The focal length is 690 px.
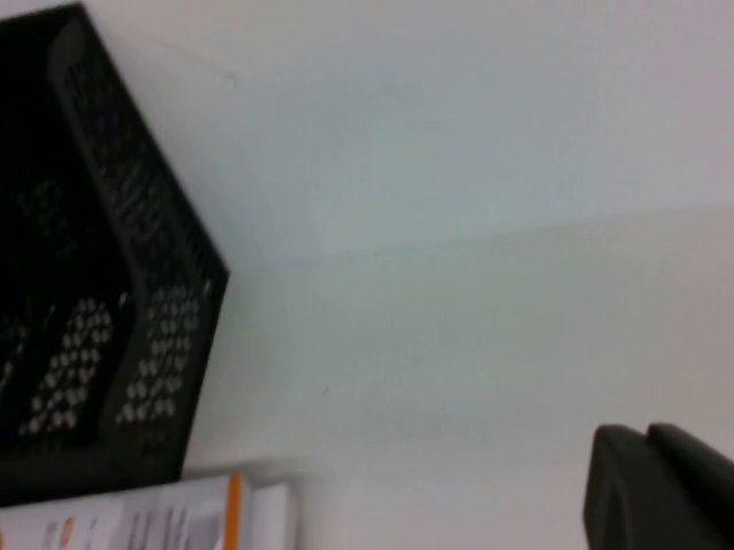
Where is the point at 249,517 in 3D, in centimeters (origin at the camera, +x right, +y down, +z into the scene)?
(-7.1, 14.1, 43.2)

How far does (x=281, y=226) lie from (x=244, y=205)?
36 mm

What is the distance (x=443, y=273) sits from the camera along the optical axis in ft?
1.861

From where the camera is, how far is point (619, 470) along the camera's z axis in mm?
99

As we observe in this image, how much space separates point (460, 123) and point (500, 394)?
19.9cm

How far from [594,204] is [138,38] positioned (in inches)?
14.35

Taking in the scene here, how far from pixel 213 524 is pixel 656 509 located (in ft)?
1.178

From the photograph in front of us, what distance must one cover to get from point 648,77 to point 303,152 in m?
0.250

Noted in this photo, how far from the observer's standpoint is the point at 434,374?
19.62 inches

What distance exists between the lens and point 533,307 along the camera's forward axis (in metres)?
0.524

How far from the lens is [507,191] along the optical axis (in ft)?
1.827

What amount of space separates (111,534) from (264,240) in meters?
0.272

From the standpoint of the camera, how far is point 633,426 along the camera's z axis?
0.440 m

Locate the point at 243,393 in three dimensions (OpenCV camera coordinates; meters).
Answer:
(-0.090, 0.078, 0.520)

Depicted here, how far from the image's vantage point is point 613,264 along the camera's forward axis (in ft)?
1.768

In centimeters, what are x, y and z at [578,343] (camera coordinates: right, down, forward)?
(15.1, 3.8, 49.3)

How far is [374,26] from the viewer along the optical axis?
1.502 ft

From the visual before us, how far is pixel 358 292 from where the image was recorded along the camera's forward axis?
0.571 metres
